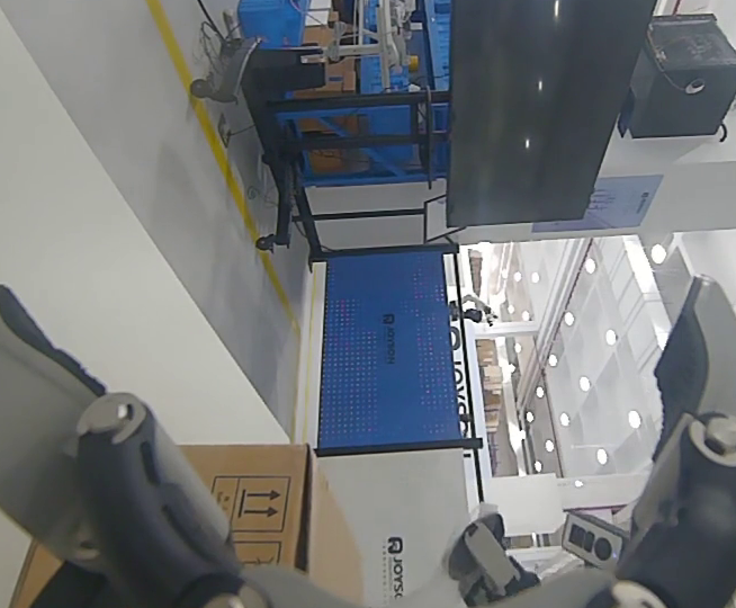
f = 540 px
Operator: Which is farther out, the spot at [191, 195] or the spot at [242, 262]? Format: JSON
Robot: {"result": "spot at [242, 262]"}
Operator: checking depth order, the spot at [706, 340] or the spot at [576, 150] nearer the camera? Format: JSON
Robot: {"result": "spot at [706, 340]"}
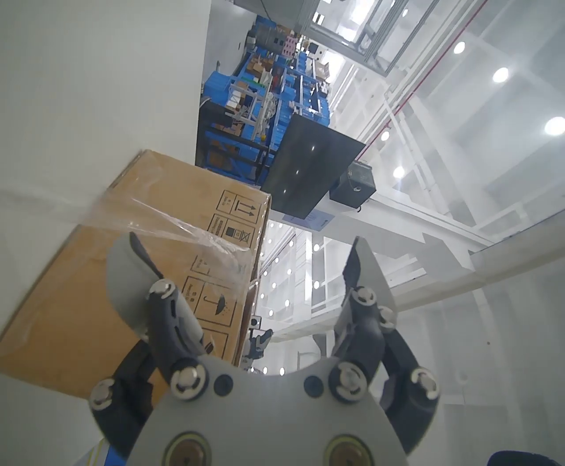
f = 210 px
Operator: Which is farther out, the spot at [74, 155] or the spot at [78, 212]? Format: JSON
Robot: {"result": "spot at [78, 212]"}
Operator: checking depth order, the spot at [340, 181] or the spot at [280, 16] nearer the camera? Format: JSON
Robot: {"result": "spot at [280, 16]"}
